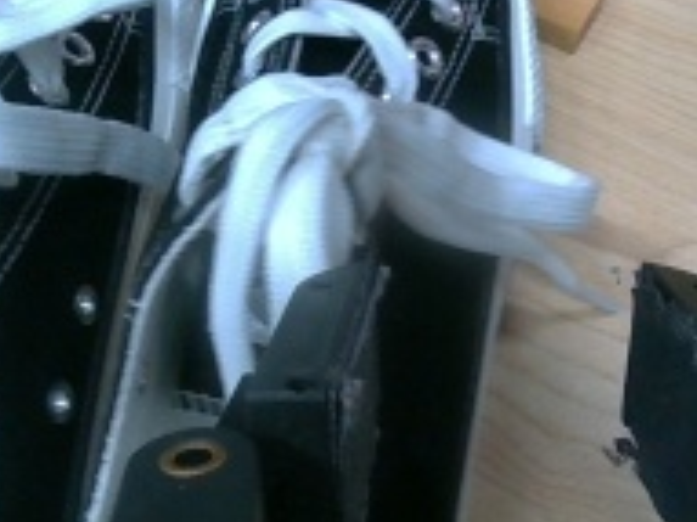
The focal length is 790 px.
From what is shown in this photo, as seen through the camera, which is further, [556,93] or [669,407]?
[556,93]

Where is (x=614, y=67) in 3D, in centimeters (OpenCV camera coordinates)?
(8.0, -5.8, 23.2)

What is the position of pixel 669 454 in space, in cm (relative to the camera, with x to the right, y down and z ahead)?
(3.7, 2.2, 8.8)

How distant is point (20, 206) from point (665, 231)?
157 mm

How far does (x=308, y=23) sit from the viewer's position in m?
0.187

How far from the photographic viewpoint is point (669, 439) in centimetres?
8.8

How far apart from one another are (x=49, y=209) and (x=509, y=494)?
119mm

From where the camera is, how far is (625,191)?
0.215m

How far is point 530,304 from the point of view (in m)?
0.203

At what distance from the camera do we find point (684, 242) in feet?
0.677

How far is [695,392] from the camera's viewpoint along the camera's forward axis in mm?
82

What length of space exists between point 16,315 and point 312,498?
97mm

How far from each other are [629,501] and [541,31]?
13.9cm

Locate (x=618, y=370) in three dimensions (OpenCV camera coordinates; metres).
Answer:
(0.068, 0.028, 0.193)

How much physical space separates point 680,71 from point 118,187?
0.163 meters

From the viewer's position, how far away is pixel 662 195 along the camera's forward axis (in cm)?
21.3

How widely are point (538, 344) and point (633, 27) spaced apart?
108 mm

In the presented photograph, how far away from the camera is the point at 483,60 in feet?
0.611

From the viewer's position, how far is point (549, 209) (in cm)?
16.7
